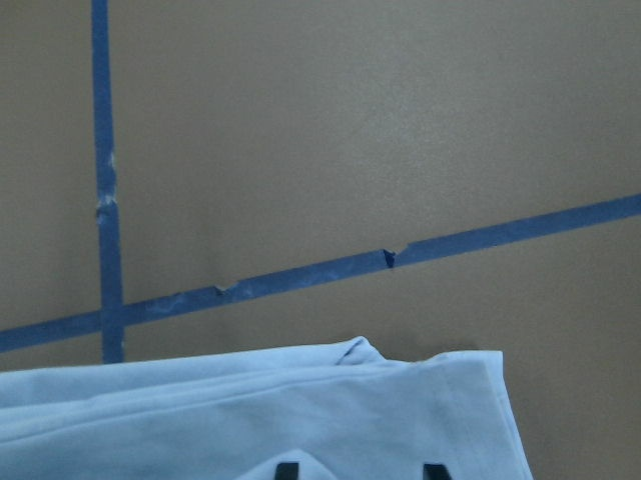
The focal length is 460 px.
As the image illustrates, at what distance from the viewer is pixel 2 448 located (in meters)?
0.17

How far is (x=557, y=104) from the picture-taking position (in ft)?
0.78

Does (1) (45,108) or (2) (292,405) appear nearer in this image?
(2) (292,405)

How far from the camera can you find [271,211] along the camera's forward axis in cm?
22.4

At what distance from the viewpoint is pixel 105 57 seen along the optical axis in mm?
269

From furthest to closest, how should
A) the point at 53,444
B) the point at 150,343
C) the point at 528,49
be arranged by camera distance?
the point at 528,49 > the point at 150,343 > the point at 53,444

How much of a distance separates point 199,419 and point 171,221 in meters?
0.10

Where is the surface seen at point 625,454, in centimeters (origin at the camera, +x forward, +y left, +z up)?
(17.5, -11.6, -8.2)

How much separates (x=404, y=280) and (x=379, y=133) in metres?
0.08

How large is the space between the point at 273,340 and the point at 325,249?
47 mm

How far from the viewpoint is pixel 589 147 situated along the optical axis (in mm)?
228

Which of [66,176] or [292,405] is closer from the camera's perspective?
[292,405]

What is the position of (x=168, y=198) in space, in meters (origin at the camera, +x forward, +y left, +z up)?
(0.230, 0.076, 0.020)

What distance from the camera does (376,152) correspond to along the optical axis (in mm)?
234

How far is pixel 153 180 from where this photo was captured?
0.23 m

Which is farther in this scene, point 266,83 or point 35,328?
point 266,83

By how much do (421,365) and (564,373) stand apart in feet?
0.19

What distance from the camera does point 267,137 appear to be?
241mm

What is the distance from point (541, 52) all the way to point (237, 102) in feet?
0.55

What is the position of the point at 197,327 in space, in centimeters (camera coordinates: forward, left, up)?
(20.3, 5.4, -3.9)

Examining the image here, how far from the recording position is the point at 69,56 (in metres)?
0.27

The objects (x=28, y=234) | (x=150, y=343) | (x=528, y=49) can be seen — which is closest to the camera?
(x=150, y=343)

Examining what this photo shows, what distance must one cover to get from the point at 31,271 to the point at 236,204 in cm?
10.1
